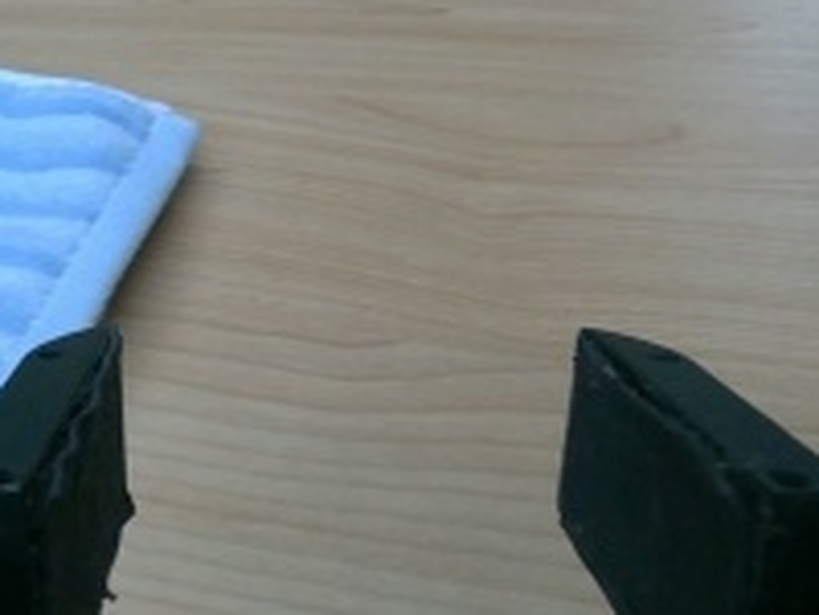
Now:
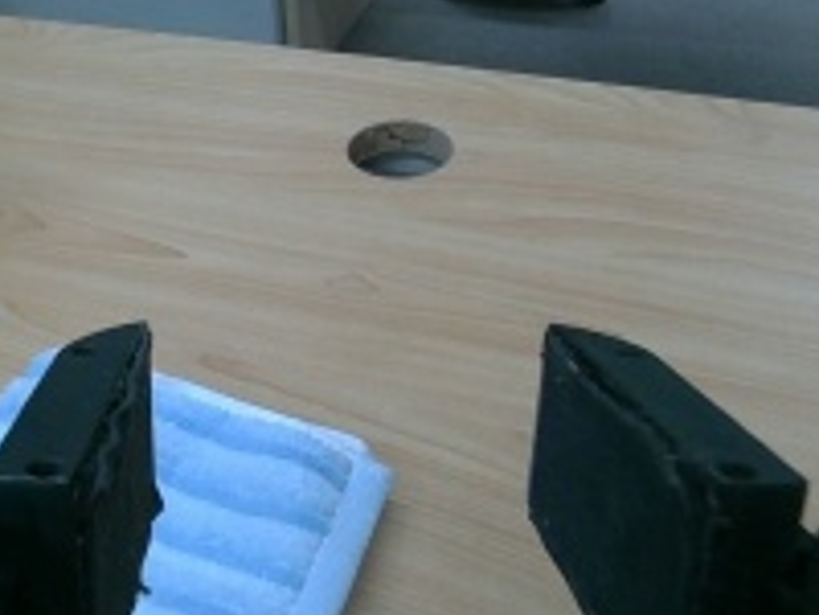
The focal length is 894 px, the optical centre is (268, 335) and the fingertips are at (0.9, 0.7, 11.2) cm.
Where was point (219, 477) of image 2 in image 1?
[6, 147]
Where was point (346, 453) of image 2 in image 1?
[146, 106]
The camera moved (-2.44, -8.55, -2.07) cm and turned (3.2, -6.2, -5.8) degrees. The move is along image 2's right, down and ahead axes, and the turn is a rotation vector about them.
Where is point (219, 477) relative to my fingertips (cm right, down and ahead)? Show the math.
In image 1: (6, 147)
Lens distortion: small
Without the rotation = (6, 147) rotated by (-3.2, 6.2, 5.8) degrees = (127, 183)
Parallax in y = 183 - 477 = -294 px
Pixels from centre = 183 - 335 = -152 px
Depth = (focal length * move down - pixels from centre * move ahead) / parallax = (894 * (-8.55) - (-152) * (-2.07)) / (-294) = (-7643.7 - 314.64) / (-294) = -7958.34 / (-294) = 27.1 cm
Right of the camera = (x - centre x) * depth / focal length = (219 - 268) * 27.1 / 894 = -1.5 cm
Down from the camera = (y - centre y) * depth / focal length = (477 - 335) * 27.1 / 894 = 4.3 cm
Offset = (right, down, depth) - fingertips = (-1.5, 4.3, 27.1) - (0.9, 0.7, 11.2) = (-2.4, 3.6, 15.9) cm
Would the fingertips close on that exact spot? no
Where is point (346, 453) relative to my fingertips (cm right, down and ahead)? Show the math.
In image 1: (146, 106)
Lens distortion: small
Without the rotation = (146, 106) rotated by (-3.2, 6.2, 5.8) degrees = (265, 154)
Parallax in y = 154 - 453 = -299 px
Pixels from centre = 154 - 335 = -181 px
Depth = (focal length * move down - pixels from centre * move ahead) / parallax = (894 * (-8.55) - (-181) * (-2.07)) / (-299) = (-7643.7 - 374.67) / (-299) = -8018.37 / (-299) = 26.8 cm
Right of the camera = (x - centre x) * depth / focal length = (346 - 268) * 26.8 / 894 = 2.3 cm
Down from the camera = (y - centre y) * depth / focal length = (453 - 335) * 26.8 / 894 = 3.5 cm
Offset = (right, down, depth) - fingertips = (2.3, 3.5, 26.8) - (0.9, 0.7, 11.2) = (1.4, 2.8, 15.6) cm
Would the fingertips close on that exact spot? no
